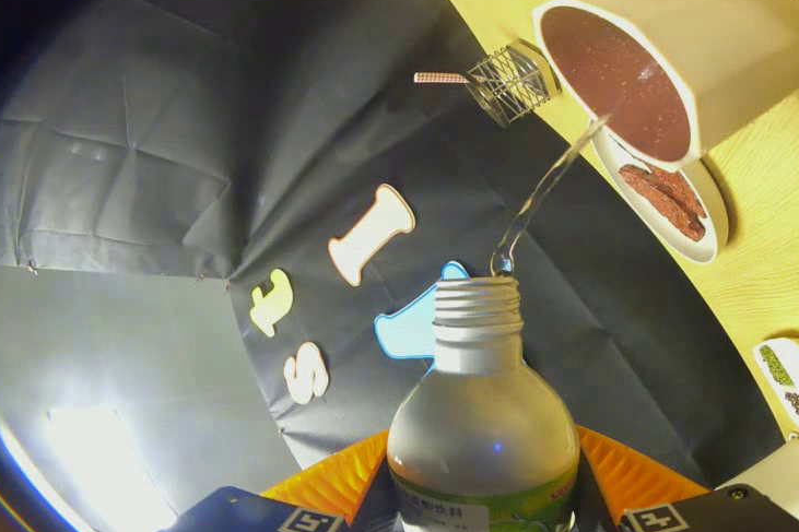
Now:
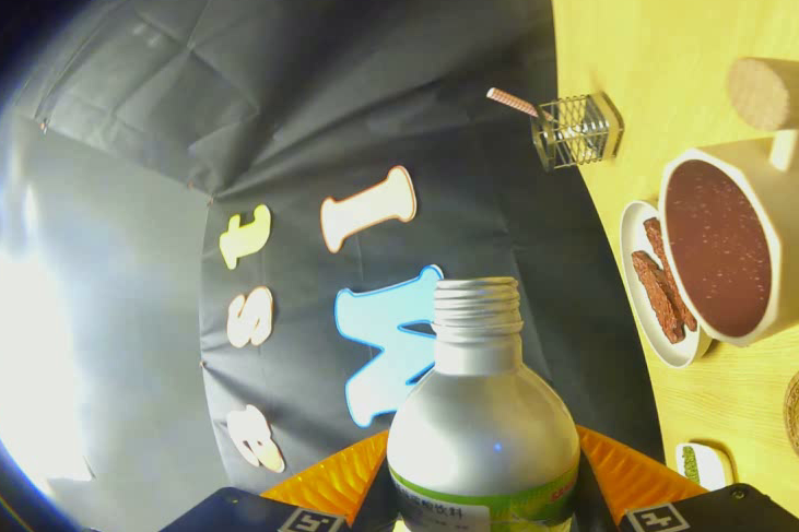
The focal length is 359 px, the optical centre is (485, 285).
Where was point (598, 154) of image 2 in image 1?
[544, 94]
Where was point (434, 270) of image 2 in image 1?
[453, 266]
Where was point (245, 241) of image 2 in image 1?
[274, 308]
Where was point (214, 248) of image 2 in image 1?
[249, 324]
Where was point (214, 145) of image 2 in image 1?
[206, 230]
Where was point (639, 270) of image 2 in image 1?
[632, 183]
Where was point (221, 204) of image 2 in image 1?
[238, 283]
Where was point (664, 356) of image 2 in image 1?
[695, 258]
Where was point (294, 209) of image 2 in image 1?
[305, 261]
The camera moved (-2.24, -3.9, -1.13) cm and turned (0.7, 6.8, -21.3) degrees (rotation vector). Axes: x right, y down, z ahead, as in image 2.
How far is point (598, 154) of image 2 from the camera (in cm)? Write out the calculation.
Same point in image 1: (544, 94)
Lens distortion: too large to triangulate
Estimated depth ≈ 40.9 cm
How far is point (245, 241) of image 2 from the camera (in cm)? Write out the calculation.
Same point in image 1: (274, 308)
Lens distortion: too large to triangulate
Estimated depth ≈ 100.9 cm
